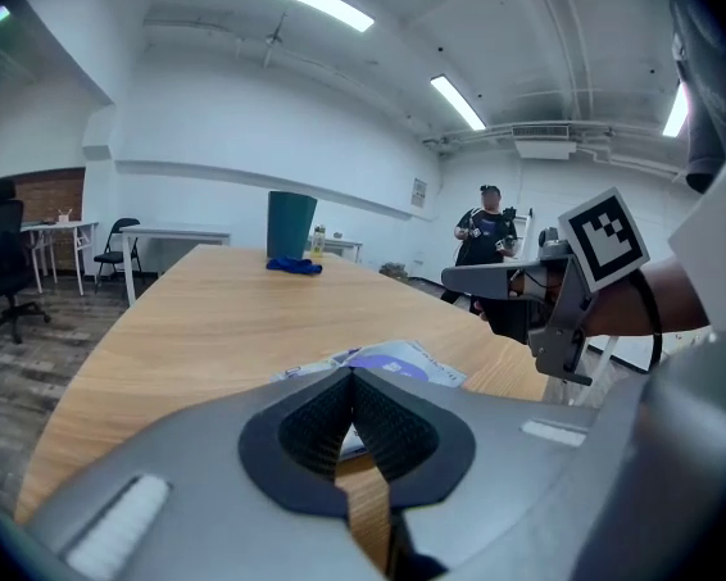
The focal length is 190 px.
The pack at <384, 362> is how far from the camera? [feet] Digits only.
0.7
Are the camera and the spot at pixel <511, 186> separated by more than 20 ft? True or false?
False.
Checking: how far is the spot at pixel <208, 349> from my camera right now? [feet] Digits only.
0.7
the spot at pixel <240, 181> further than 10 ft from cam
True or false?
False.
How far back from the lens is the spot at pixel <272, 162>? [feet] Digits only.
6.7
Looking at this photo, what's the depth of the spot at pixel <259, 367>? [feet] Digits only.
0.7
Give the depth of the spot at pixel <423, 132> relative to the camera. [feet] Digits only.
10.0
